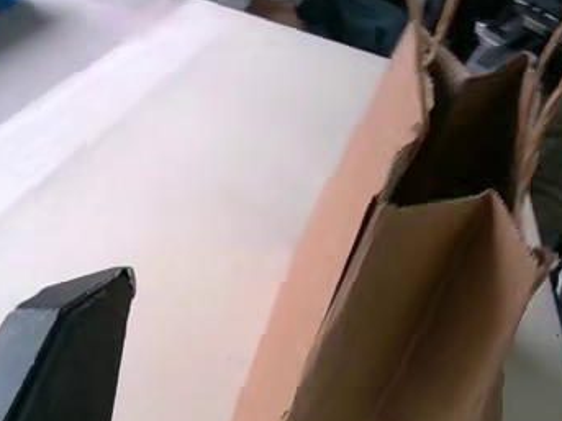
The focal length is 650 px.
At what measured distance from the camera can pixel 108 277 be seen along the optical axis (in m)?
0.09

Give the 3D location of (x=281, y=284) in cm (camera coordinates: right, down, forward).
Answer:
(0.0, 4.2, 36.1)

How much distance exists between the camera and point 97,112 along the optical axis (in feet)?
1.61

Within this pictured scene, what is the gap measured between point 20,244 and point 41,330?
29.1cm

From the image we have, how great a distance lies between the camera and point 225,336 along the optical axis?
1.039ft

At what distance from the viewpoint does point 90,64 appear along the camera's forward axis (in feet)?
1.82

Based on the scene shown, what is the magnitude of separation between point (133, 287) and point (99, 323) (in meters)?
0.02

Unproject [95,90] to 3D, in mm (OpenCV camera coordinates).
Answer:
(-145, -93, 517)

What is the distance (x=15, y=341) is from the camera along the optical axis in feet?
0.24

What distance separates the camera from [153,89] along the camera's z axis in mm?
545

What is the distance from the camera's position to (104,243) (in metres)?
0.36

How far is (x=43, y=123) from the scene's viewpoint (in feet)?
1.50

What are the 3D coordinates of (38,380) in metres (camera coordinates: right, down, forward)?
(-0.026, 0.018, 0.067)

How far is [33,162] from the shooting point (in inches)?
16.25
